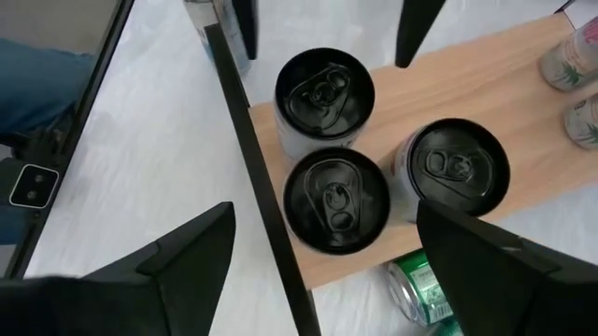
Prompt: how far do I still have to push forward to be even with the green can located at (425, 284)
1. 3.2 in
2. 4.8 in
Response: 2

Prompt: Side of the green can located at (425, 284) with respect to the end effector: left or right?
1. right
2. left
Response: 1

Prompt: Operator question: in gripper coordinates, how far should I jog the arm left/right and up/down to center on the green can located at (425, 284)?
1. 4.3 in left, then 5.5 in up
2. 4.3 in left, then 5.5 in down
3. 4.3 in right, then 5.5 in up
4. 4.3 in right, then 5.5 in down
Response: 4

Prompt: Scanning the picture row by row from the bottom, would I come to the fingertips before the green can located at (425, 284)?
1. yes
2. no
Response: 2

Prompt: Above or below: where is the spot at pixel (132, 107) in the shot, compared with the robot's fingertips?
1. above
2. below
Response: 1

